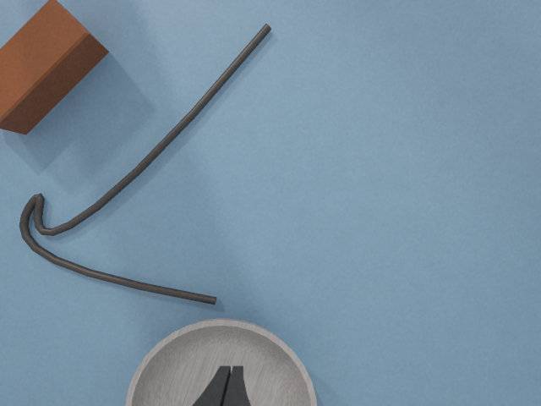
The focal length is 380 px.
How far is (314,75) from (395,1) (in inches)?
2.47

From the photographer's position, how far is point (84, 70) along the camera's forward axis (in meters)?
0.209

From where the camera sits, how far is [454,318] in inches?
8.69

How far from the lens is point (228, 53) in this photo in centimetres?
21.5

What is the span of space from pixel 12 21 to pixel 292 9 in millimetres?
160

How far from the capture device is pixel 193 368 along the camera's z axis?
0.706ft

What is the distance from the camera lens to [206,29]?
21.5cm

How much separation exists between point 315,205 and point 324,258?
0.031m

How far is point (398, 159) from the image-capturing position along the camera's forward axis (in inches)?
8.59

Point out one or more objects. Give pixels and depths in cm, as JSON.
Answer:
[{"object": "block", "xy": [43, 65], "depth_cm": 18.8}, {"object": "bowl", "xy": [212, 348], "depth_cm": 21.5}]

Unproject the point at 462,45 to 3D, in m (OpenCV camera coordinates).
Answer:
(0.111, -0.091, 0.217)

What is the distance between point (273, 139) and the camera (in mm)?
217

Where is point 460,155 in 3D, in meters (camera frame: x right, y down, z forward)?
(0.110, -0.028, 0.219)

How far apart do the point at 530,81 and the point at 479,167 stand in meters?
0.057

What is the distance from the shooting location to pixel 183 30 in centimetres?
21.5
